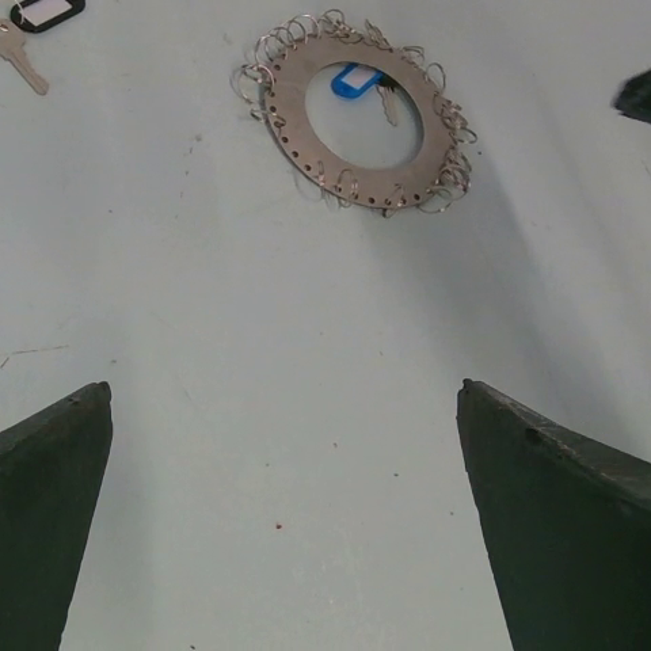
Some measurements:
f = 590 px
Question: Which way in the image should the blue-tagged key at (x=353, y=82) be dragged so it ends up nearer the small key at (x=2, y=40), left or right?
Answer: left

Question: Shove the small key at (x=2, y=40) away from the blue-tagged key at (x=353, y=82): does it go right or left in this picture?
Answer: left

